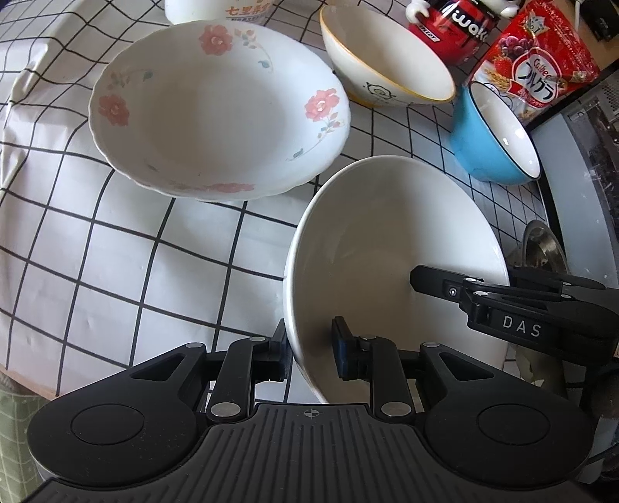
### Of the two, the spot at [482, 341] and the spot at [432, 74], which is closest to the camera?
Of the spot at [482, 341] and the spot at [432, 74], nearest the camera position is the spot at [482, 341].

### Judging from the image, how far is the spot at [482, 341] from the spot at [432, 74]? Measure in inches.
In the real scene, the spot at [482, 341] and the spot at [432, 74] are separated by 10.8 in, point to point.

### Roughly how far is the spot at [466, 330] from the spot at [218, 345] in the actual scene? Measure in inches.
The straight-line distance between the spot at [466, 330] and the spot at [218, 345] is 6.4 in.

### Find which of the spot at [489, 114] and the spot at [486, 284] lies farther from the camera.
Measured from the camera, the farther of the spot at [489, 114] and the spot at [486, 284] is the spot at [489, 114].

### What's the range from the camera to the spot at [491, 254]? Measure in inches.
The range from the camera to the spot at [491, 254] is 6.7 in.

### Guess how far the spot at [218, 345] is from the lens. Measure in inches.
The estimated depth of the spot at [218, 345] from the camera is 6.2 in.

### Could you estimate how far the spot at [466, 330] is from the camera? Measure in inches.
The z-distance from the camera to the spot at [466, 330] is 6.9 in.

